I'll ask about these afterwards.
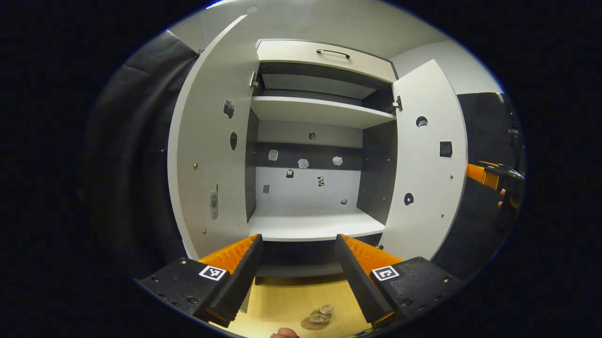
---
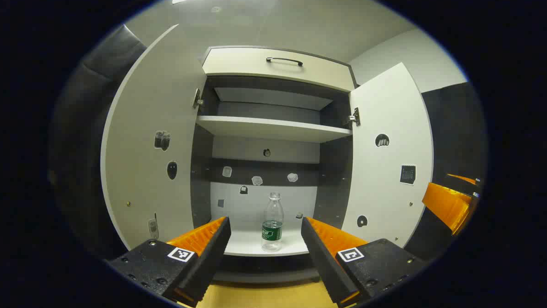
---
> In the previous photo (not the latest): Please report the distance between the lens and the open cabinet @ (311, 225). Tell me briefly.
Depth: 47.1 cm.
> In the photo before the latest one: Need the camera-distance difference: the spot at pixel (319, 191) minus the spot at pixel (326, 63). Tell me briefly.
Something like 31.5 cm.
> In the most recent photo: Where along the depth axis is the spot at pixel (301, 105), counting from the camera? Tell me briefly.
It's roughly 59.9 cm from the lens.
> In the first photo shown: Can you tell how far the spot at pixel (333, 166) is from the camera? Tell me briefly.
Approximately 64.8 cm.
